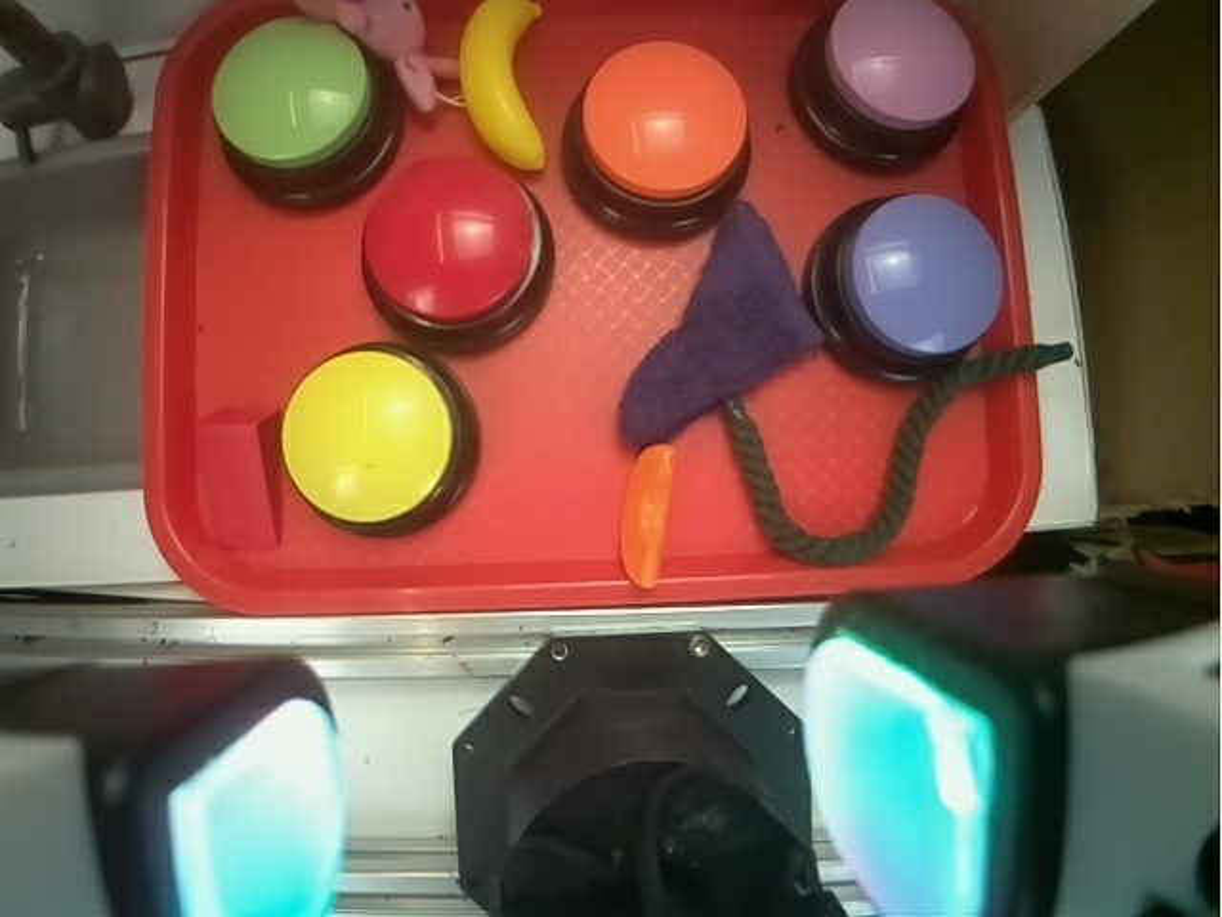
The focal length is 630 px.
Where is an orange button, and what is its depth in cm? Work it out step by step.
Pixel: (667, 117)
Edges: (581, 120), (747, 120)
Apparent span = 747 - 581 = 166 px
Physical span ≈ 7.0 cm
Depth = focal length * physical span / apparent span = 630 * 7.0 / 166 = 26.6 cm
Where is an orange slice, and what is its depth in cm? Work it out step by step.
Pixel: (646, 516)
Edges: (635, 586), (655, 446)
Apparent span = sqrt((655 - 635)^2 + (586 - 446)^2) = 141 px
Physical span ≈ 6.1 cm
Depth = focal length * physical span / apparent span = 630 * 6.1 / 141 = 27.3 cm
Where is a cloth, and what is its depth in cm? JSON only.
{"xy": [722, 329], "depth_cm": 27.4}
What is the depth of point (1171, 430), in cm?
28.8
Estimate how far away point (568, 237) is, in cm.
29.2
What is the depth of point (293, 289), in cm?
28.8
